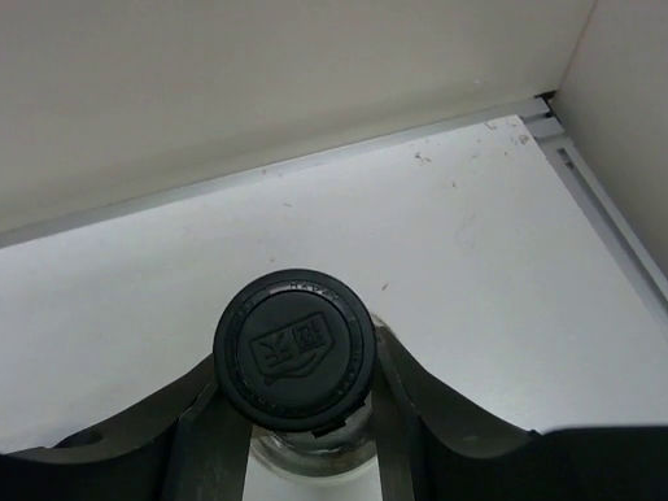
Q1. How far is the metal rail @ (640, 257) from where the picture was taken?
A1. around 42.8 centimeters

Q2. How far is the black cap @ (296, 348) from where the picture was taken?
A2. around 10.0 centimeters

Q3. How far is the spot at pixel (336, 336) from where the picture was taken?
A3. around 10.1 centimeters

